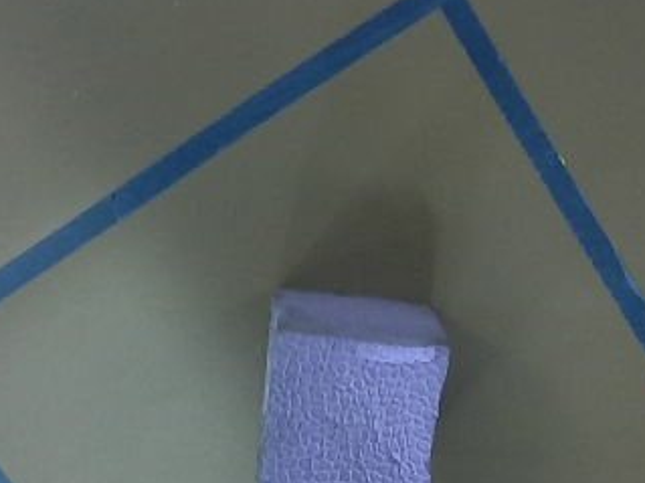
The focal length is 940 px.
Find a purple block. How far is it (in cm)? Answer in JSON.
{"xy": [356, 364], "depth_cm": 28.8}
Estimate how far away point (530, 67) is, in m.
0.34
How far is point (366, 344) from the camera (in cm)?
28.6
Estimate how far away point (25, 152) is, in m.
0.34
